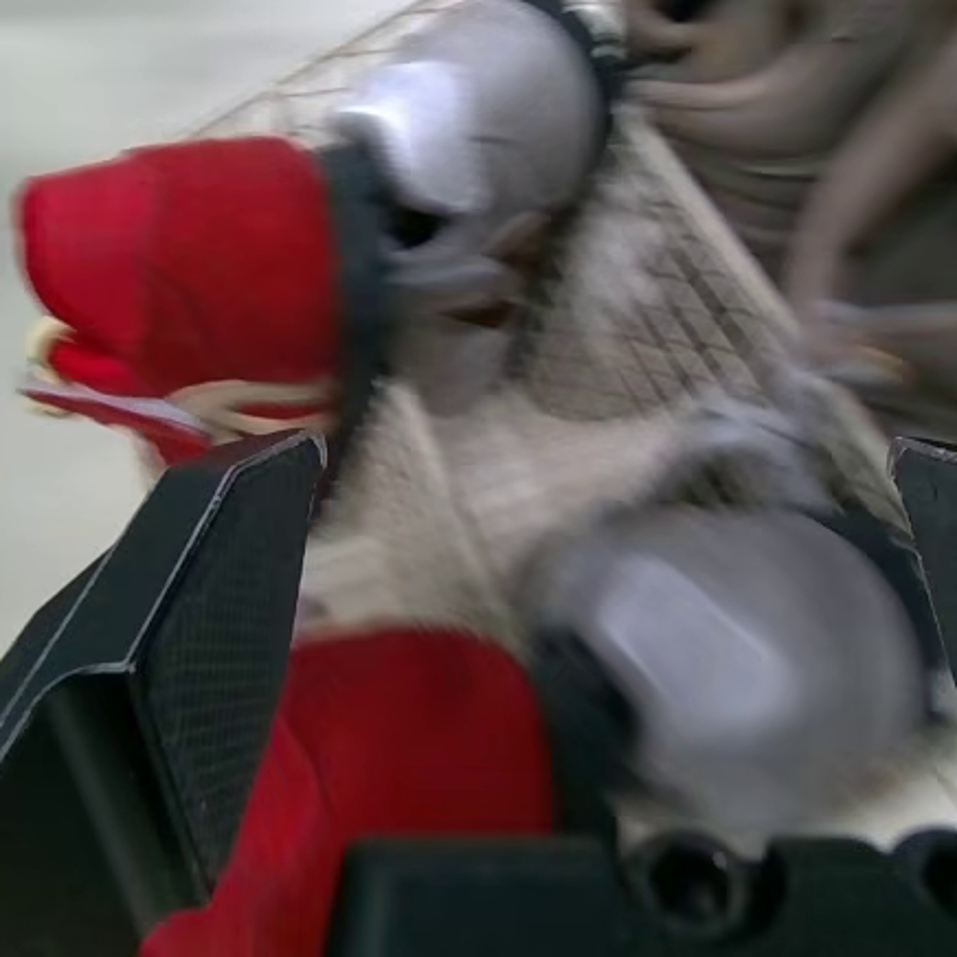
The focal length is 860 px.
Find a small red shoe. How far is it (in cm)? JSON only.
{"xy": [183, 264], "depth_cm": 17.4}
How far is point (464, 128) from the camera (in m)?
0.203
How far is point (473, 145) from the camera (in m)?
0.204
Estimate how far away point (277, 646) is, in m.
0.086
